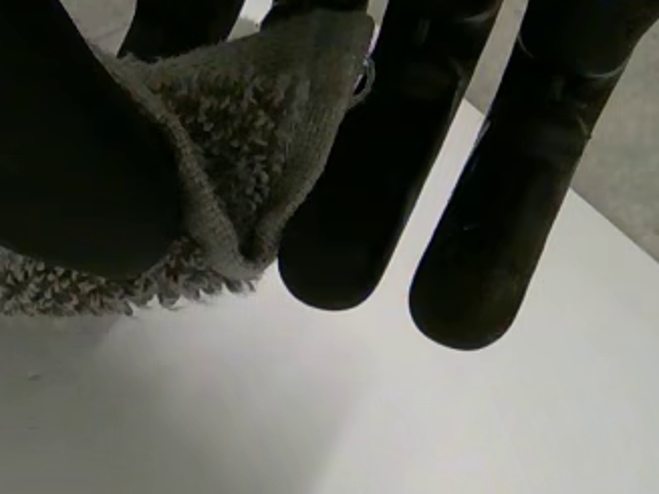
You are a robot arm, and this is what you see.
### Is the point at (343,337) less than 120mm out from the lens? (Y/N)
N

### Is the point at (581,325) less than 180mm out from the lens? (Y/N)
N

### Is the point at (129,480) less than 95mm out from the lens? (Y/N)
N

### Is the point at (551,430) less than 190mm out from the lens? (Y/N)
N

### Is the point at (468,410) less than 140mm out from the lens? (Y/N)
N

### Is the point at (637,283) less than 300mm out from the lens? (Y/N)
N

